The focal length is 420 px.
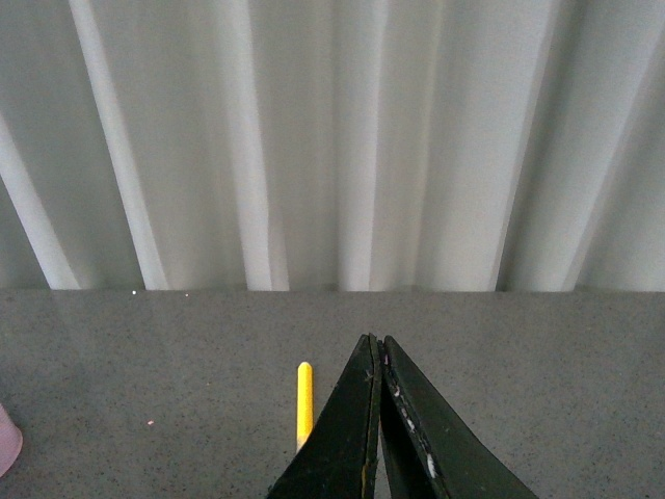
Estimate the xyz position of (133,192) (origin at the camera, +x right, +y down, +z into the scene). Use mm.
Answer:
(-257, -80, 532)

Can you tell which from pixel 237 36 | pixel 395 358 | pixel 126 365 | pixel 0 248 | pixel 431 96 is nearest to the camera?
pixel 395 358

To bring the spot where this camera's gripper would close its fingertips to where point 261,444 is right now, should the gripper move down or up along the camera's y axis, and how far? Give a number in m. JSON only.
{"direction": "down", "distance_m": 0.160}

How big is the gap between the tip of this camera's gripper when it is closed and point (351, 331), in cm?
45.1

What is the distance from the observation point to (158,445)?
395 mm

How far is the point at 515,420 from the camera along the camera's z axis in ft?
1.379

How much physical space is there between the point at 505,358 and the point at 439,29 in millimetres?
397

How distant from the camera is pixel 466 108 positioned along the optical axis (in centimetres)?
50.5

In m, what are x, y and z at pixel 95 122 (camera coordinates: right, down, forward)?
(-0.322, -0.180, 0.556)

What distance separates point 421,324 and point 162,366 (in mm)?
329

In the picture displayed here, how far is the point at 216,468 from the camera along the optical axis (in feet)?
1.231

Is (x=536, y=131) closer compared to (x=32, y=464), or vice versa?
(x=32, y=464)

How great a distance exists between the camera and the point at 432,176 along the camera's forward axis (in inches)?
22.63

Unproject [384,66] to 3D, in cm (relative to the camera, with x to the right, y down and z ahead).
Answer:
(5.8, -21.0, 45.9)

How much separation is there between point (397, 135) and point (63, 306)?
526mm

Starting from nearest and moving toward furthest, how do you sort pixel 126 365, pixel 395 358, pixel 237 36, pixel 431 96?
pixel 395 358
pixel 237 36
pixel 126 365
pixel 431 96

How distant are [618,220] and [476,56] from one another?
0.332 meters

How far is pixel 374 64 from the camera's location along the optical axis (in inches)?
18.08

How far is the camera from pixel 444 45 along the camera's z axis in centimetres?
48.6

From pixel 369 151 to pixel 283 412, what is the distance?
319 millimetres

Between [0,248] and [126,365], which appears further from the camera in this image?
[0,248]

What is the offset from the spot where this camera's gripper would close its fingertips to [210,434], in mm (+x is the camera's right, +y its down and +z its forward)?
(-129, 155, 306)

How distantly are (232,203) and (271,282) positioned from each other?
0.424ft

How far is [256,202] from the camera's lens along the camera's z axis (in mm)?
553

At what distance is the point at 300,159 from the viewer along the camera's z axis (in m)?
0.560

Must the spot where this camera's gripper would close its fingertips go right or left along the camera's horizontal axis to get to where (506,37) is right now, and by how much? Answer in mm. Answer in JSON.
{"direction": "right", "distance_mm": 180}

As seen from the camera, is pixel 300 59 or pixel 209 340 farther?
pixel 209 340
